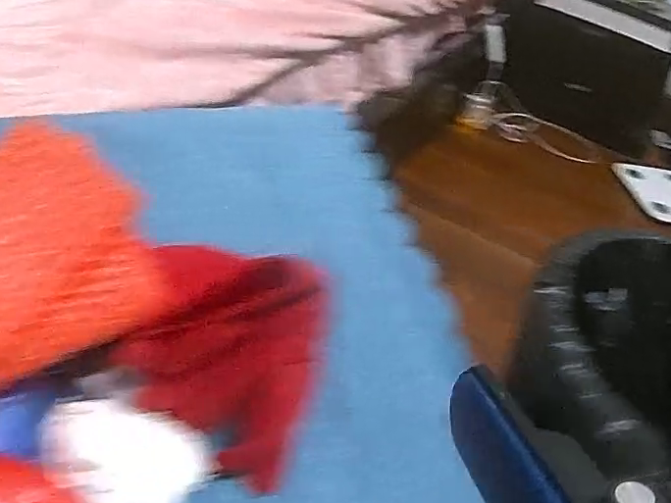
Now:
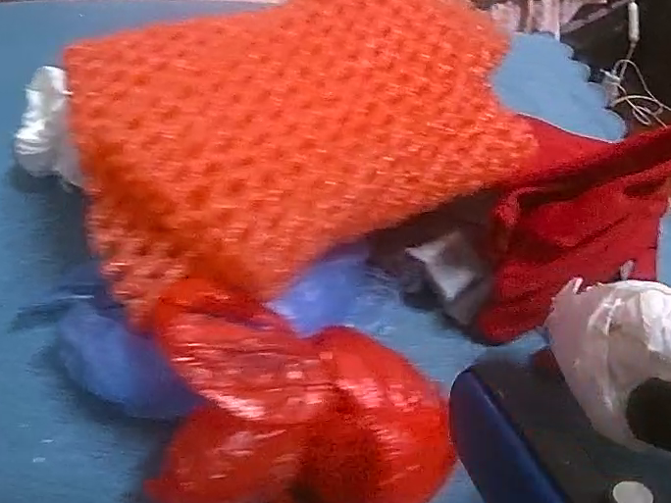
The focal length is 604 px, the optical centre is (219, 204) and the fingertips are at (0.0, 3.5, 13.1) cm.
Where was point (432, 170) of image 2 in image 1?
[61, 328]
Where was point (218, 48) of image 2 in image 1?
out of view
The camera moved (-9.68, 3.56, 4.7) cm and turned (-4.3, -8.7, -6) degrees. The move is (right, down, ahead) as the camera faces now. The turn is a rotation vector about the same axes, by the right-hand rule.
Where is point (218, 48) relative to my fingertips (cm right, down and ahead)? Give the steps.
In image 1: out of view, so can't triangulate
Estimated depth ~ 17.7 cm
Right of the camera = (x - centre x) * depth / focal length = (218 - 219) * 17.7 / 604 = 0.0 cm
Down from the camera = (y - centre y) * depth / focal length = (48 - 204) * 17.7 / 604 = -4.6 cm
From the fingertips = (right, down, depth) - fingertips = (0.0, -4.6, 17.7) - (0.0, 3.5, 13.1) = (0.0, -8.1, 4.6) cm
Between the fingers? no
